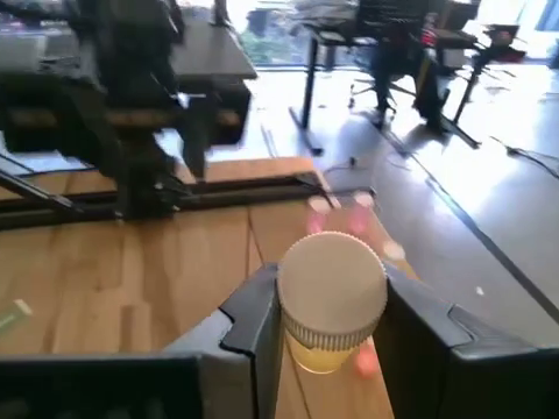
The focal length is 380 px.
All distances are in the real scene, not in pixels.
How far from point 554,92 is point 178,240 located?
485.6cm

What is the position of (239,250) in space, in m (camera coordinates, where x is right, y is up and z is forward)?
(-0.075, -0.078, 0.715)

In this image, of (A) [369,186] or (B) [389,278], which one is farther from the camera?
(A) [369,186]

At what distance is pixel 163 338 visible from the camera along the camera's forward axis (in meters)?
0.565

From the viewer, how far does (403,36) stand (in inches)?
89.58

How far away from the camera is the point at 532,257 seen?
6.494 feet

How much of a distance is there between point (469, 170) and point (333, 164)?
3.266 ft

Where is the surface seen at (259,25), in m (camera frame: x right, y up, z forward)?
(-0.191, 1.765, 3.609)

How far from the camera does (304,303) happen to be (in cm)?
8.4

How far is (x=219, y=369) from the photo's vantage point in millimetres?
43

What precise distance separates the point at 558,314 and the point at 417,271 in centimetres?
65.6

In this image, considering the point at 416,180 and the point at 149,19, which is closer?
the point at 149,19

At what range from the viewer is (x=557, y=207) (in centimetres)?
236.4

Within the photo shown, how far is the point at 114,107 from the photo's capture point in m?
0.284

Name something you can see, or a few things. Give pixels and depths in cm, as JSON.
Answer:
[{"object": "pale-capped yellowish bottle", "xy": [328, 305], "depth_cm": 8.4}, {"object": "pale cap", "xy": [333, 277], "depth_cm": 8.7}]

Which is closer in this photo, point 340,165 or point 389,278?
point 389,278

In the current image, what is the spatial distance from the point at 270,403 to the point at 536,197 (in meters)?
2.921

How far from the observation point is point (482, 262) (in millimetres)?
1932
